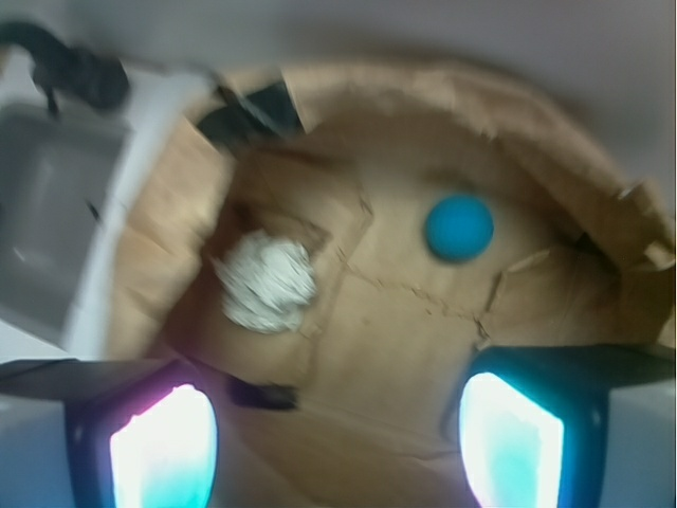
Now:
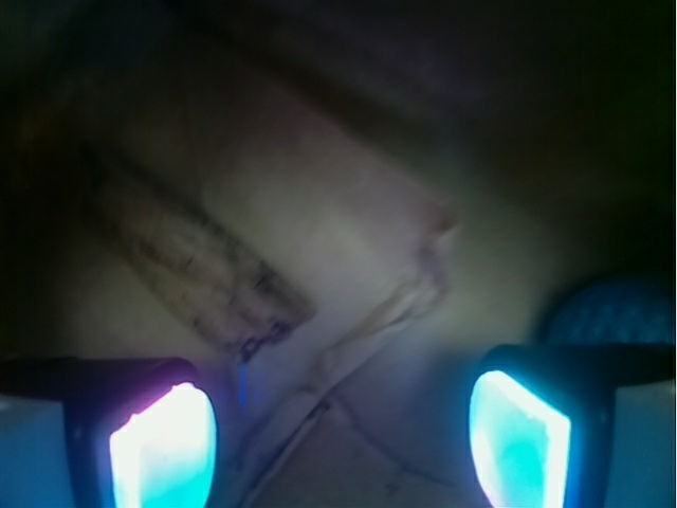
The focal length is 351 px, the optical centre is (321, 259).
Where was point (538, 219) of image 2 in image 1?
[391, 165]
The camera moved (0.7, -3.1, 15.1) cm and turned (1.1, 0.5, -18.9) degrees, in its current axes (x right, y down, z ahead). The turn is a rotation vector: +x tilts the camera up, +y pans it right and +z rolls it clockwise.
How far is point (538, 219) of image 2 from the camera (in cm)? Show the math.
Same point in image 1: (391, 165)
Lens distortion: too large to triangulate
Depth ≈ 8.7 cm
